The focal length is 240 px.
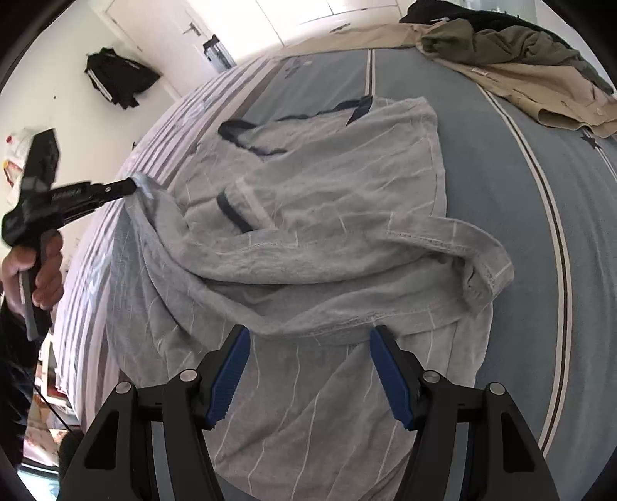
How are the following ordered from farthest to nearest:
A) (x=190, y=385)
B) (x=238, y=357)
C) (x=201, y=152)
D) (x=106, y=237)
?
1. (x=106, y=237)
2. (x=201, y=152)
3. (x=238, y=357)
4. (x=190, y=385)

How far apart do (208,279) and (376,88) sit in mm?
341

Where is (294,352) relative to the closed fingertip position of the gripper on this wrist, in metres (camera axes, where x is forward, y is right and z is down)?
(0.024, -0.010, 0.020)

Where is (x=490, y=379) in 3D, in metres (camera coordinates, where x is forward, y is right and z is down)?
(0.102, 0.110, 0.067)

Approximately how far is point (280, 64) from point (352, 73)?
1.009ft

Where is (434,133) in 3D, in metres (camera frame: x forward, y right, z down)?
(0.176, 0.118, -0.127)

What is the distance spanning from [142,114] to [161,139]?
1.990 m

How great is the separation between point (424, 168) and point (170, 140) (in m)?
0.673

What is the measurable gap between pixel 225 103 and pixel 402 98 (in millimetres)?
448

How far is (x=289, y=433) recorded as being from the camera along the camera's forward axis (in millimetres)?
129

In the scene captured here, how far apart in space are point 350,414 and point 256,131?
362mm

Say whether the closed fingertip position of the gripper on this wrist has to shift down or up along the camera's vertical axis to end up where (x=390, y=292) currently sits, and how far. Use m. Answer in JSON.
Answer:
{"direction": "up", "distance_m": 0.023}

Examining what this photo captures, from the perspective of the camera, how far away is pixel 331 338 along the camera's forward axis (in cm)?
14.0

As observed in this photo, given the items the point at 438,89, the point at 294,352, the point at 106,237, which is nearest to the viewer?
the point at 294,352

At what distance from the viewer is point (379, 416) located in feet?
0.360

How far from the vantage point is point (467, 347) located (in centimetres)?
11.1

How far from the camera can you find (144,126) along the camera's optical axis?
171.7 centimetres

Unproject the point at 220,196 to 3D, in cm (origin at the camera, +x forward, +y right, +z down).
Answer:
(20.8, -8.3, -6.8)

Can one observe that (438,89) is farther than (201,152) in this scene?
No

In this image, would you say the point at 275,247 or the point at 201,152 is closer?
the point at 275,247

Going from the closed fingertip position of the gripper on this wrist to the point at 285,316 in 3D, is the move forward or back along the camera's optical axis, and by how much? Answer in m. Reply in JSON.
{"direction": "forward", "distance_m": 0.023}

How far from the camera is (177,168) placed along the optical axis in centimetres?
38.0

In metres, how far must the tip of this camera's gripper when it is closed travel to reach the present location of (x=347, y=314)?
0.024

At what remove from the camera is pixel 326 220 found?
164 millimetres

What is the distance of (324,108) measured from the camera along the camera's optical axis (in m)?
0.283

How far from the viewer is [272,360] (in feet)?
0.520

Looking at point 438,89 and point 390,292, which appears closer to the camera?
point 390,292
